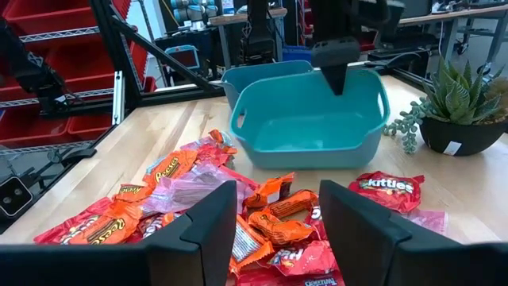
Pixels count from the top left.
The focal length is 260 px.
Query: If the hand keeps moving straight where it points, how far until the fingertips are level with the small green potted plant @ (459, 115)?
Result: It's 21.0 cm.
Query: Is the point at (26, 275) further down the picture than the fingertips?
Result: Yes.
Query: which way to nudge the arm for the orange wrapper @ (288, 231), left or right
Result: Easy: right.
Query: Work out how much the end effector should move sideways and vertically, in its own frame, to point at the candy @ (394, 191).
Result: You'd move 14.0 cm right and 8.9 cm down.
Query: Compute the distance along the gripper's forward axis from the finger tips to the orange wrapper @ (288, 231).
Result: That'd be 10.4 cm.
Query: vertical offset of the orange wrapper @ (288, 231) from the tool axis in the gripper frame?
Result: It's 10.7 cm down.
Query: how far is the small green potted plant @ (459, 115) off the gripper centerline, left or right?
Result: That's 23.8 cm right.
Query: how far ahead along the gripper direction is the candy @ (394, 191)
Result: About 14.9 cm along the axis.
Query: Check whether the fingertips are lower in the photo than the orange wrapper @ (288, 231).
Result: No.
